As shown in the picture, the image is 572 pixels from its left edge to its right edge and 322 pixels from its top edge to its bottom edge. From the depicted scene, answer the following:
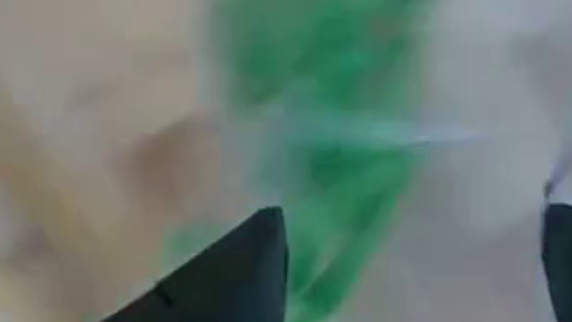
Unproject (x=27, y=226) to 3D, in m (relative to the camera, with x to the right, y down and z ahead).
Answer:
(-0.080, 0.020, 0.204)

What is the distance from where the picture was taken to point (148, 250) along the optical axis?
0.201 meters

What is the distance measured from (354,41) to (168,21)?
6.1cm

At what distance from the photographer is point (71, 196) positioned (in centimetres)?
20.3

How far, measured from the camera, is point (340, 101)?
7.83 inches

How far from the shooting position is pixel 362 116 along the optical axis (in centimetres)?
19.8

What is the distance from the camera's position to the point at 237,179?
20.0 centimetres

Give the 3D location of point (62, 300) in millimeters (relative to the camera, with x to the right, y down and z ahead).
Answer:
(-69, 43, 202)

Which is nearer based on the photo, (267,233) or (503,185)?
(267,233)

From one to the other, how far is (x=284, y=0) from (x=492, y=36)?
7.1 centimetres

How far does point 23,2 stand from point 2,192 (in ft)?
0.200

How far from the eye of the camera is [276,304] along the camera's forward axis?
0.095 m

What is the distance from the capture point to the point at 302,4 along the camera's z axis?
0.654ft

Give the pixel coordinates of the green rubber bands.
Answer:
(315, 86)

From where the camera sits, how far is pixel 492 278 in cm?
19.4

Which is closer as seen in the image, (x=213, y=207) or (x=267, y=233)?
(x=267, y=233)

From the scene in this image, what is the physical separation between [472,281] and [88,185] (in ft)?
0.417
